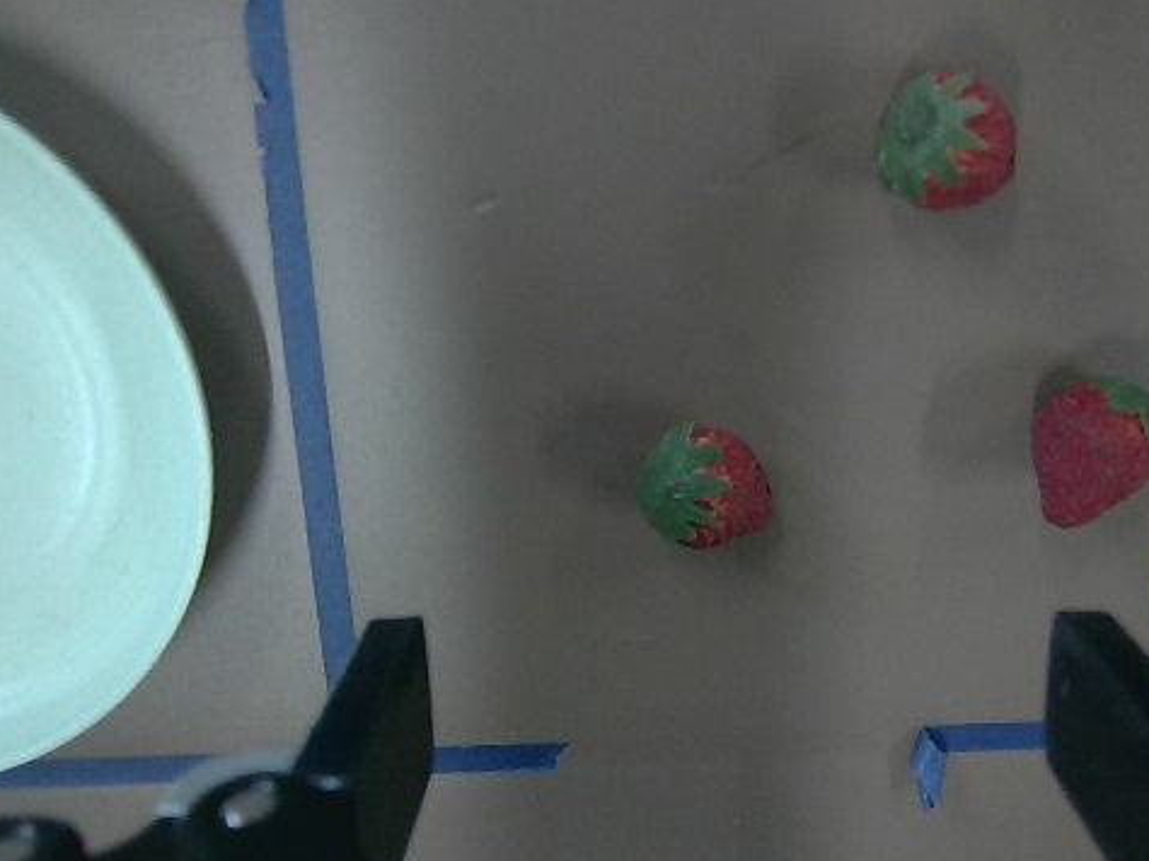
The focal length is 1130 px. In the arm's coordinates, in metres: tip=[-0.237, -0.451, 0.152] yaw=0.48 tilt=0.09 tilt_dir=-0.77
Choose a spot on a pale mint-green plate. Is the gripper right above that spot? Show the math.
Pale mint-green plate: pixel (37, 443)
Where the gripper would land: (695, 367)
Offset right in the image ≈ -0.172 m
Offset up in the image ≈ -0.016 m
Image right, in the arm's axes = (cos(yaw), sin(yaw)) = (cos(0.48), sin(0.48)) = (0.887, 0.462)
Image up, in the arm's axes = (-sin(yaw), cos(yaw)) = (-0.462, 0.887)
Move = offset right × image right + offset up × image up = -0.172 × (0.887, 0.462) + (-0.016) × (-0.462, 0.887) = (-0.145, -0.094) m
Goal = tip + move = (-0.237, -0.451) + (-0.145, -0.094) = (-0.382, -0.545) m
Distance to move = √((-0.145)² + (-0.094)²) = 0.173 m
Lined up (within 0.02 m)? 0.173 ≥ 0.02, so no
